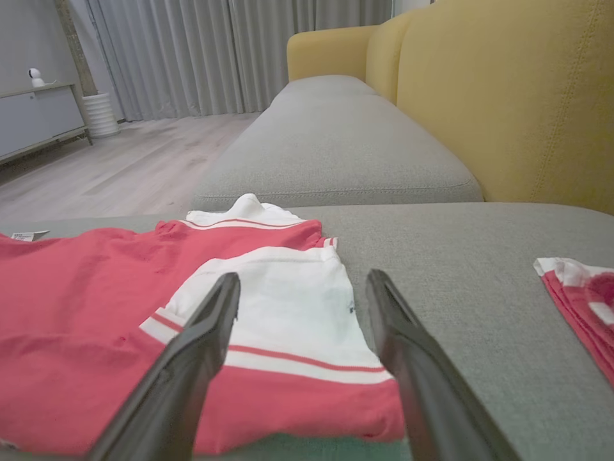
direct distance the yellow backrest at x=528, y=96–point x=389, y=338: 56.4 cm
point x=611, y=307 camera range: 20.0 cm
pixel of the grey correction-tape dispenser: not found
